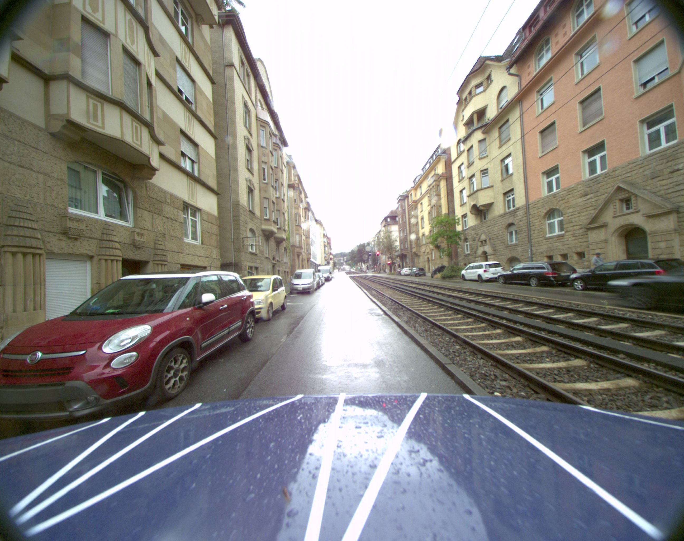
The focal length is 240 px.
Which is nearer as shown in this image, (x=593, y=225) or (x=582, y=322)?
(x=582, y=322)

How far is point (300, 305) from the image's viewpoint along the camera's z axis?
1253 centimetres

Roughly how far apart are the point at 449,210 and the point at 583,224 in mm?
21811

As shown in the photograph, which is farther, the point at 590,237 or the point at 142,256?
the point at 590,237

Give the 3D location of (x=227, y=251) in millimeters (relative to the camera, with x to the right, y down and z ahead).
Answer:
(-7893, -1464, 16340)

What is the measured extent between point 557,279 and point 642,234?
18.1ft

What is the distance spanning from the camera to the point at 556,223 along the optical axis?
60.7ft

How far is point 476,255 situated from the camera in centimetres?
2909

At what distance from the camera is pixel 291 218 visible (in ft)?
117

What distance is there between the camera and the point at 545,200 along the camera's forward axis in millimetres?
18816

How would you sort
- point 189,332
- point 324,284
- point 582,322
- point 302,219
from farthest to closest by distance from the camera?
point 302,219 > point 324,284 > point 582,322 > point 189,332

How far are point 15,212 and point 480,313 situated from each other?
12095mm

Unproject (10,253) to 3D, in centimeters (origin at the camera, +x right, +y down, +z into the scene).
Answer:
(-671, -40, 483)

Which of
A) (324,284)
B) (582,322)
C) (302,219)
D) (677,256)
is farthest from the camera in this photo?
(302,219)

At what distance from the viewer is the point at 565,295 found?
37.1 feet

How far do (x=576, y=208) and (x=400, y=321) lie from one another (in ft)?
57.9

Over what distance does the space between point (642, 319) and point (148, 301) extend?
11.5 metres

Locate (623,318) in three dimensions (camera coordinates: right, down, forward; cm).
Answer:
(752, 121, 646)

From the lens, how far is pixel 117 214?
811 cm

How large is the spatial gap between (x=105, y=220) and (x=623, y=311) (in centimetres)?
1622

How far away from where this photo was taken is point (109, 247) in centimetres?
694

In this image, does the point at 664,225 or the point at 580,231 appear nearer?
the point at 664,225

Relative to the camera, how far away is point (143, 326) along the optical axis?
3043 mm
